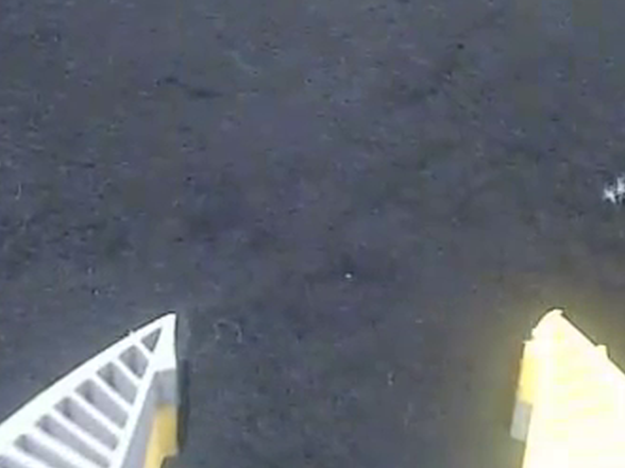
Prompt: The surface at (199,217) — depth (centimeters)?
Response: I'd estimate 22.3 cm.

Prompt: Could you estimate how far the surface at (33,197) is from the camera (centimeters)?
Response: It's 21.5 cm away.

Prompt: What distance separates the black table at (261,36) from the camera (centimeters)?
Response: It's about 26.4 cm away.

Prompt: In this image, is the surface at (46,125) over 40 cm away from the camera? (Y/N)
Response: N.

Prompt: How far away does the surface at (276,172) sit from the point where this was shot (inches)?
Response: That's 9.3 in.

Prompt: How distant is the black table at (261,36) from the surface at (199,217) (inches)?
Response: Approximately 2.8 in.

